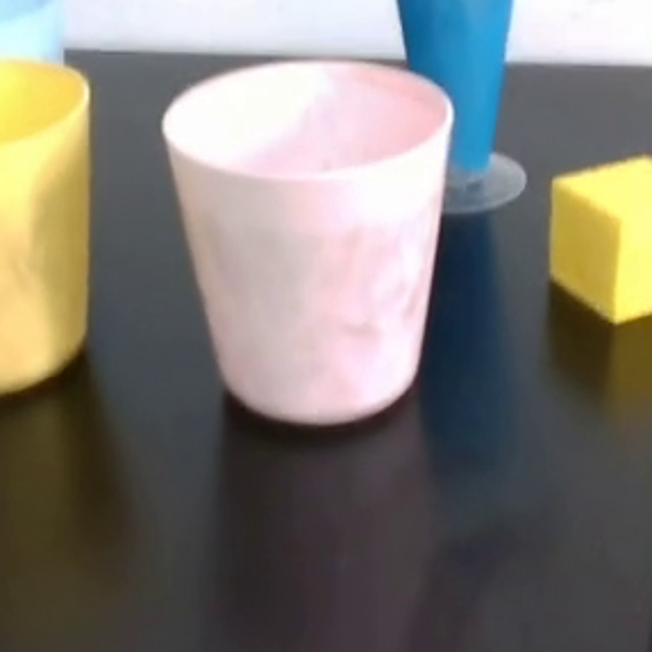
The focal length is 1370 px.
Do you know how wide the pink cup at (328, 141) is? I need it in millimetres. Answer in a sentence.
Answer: The width of the pink cup at (328, 141) is 65 mm.
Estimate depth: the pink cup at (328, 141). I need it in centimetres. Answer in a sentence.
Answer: The pink cup at (328, 141) has a depth from the camera of 41.1 cm.
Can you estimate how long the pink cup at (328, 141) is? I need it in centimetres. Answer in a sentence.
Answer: At full length, the pink cup at (328, 141) measures close to 10.6 cm.
